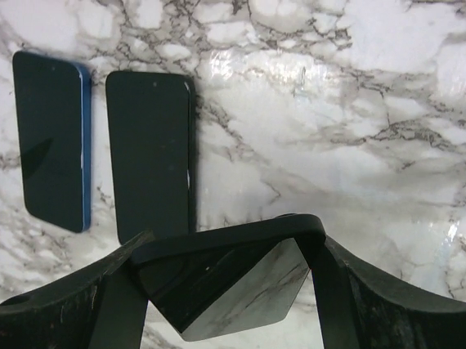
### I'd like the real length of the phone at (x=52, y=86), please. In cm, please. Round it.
Roughly 14 centimeters.

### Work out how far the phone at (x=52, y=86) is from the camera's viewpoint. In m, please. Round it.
Roughly 0.25 meters.

